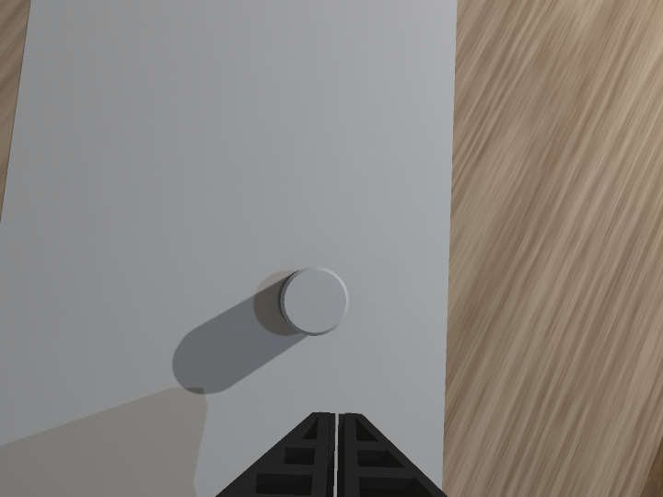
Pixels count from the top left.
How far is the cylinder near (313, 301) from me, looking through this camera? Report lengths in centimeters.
Somewhere near 18.4 cm.
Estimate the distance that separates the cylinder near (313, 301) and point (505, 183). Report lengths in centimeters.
Estimated: 12.8 cm.
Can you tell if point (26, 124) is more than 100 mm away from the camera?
yes
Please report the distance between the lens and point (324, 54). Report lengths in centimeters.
Looks like 22.3 cm.
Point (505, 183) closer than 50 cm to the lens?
yes
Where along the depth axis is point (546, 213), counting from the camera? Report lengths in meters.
Estimated at 0.237 m.
